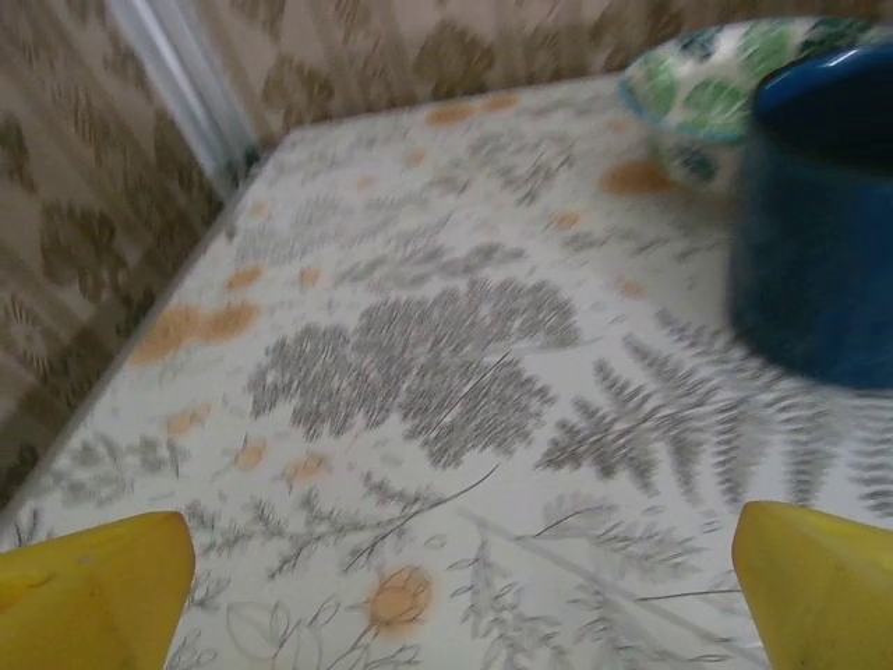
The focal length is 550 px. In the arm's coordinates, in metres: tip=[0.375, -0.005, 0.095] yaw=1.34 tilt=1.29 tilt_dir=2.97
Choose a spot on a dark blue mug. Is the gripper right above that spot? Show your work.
Dark blue mug: pixel (811, 275)
Spot straight below the gripper: below the image
Error right in the image ≈ 0.102 m
Error up in the image ≈ 0.086 m
Image right, in the arm's axes = (cos(yaw), sin(yaw)) = (cos(1.34), sin(1.34)) = (0.229, 0.973)
Image up, in the arm's axes = (-sin(yaw), cos(yaw)) = (-0.973, 0.229)
Move = error right × image right + error up × image up = 0.102 × (0.229, 0.973) + 0.086 × (-0.973, 0.229) = (-0.060, 0.119) m
New position = tip + move = (0.375, -0.005) + (-0.060, 0.119) = (0.315, 0.114) m
Length of the move = √((-0.060)² + 0.119²) = 0.133 m
Lined up (within 0.02 m)? 0.133 ≥ 0.02, so no
